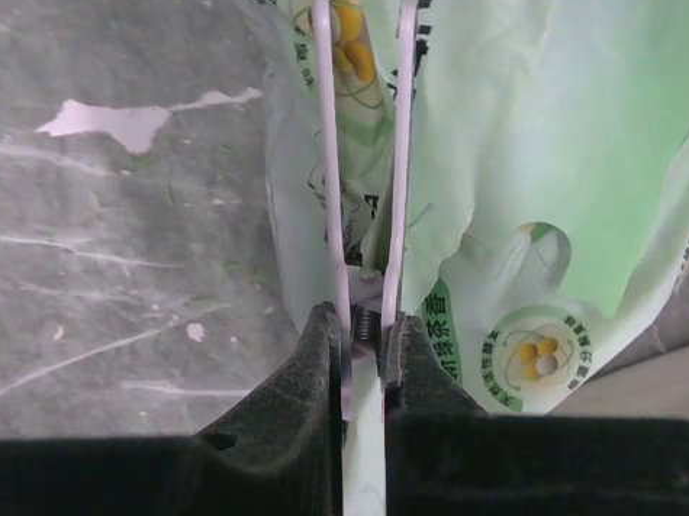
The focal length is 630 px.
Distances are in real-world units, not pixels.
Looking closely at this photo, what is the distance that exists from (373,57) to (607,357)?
0.126 metres

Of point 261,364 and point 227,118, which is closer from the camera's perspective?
point 227,118

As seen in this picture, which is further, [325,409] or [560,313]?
[560,313]

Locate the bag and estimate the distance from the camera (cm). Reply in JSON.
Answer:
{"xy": [547, 105], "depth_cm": 16.8}

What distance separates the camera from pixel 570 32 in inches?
6.36

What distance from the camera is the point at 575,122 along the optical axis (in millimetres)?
169

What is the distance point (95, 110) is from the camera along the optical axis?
209 mm

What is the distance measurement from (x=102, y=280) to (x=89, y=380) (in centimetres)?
3.9

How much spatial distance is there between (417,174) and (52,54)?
0.119 metres

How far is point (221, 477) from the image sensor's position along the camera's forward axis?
0.134 feet

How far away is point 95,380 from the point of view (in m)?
0.240

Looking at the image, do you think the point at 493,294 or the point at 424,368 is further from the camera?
the point at 493,294

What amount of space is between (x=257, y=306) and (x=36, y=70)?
11.1 centimetres

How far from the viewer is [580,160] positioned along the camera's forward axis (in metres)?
0.172

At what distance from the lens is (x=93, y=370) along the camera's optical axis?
23.8cm

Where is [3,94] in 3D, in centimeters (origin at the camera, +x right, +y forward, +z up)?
(-10.2, 19.8, 4.9)

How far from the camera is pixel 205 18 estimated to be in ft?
0.691

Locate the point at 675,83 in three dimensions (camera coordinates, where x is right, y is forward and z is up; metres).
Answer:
(0.092, 0.166, 0.049)
